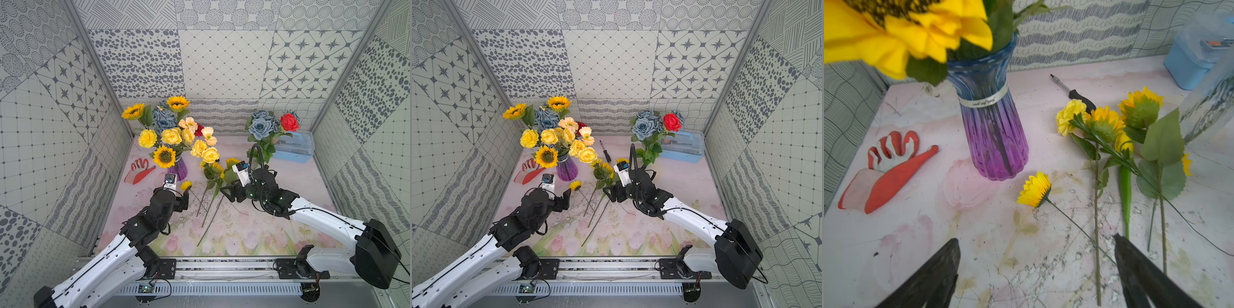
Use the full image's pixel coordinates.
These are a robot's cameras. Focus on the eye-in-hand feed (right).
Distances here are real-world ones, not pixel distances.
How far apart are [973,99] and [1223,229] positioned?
417 millimetres

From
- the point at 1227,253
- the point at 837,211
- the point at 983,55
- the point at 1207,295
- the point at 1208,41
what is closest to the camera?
the point at 983,55

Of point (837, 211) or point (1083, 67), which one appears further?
point (1083, 67)

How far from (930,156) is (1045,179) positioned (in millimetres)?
236

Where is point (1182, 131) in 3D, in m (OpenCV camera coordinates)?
(0.317, -0.043, 0.339)

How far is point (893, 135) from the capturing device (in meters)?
0.384

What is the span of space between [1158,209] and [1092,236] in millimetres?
127

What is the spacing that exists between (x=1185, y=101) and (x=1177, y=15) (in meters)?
0.366

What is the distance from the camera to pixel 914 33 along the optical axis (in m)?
0.062

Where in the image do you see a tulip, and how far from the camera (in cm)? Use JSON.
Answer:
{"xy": [1124, 141], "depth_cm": 32.5}

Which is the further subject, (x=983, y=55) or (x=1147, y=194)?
(x=1147, y=194)

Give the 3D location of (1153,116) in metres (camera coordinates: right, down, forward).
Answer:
(0.251, -0.071, 0.333)

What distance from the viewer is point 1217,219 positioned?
0.890 feet

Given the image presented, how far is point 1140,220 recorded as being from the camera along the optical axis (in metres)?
0.279

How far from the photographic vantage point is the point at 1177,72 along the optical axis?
459 mm

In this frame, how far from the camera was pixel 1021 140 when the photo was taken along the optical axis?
295 millimetres

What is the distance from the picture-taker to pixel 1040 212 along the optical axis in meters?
0.296

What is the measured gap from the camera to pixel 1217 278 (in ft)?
0.759
